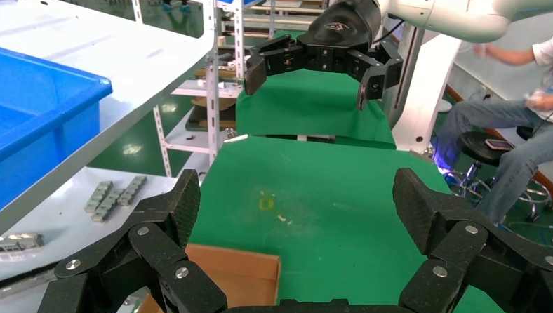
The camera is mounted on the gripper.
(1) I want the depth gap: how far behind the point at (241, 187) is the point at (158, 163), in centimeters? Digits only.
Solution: 140.9
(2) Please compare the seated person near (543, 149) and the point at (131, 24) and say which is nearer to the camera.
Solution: point at (131, 24)
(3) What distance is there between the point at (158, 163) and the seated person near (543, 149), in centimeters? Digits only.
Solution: 219.7
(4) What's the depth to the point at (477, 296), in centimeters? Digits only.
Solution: 50.6
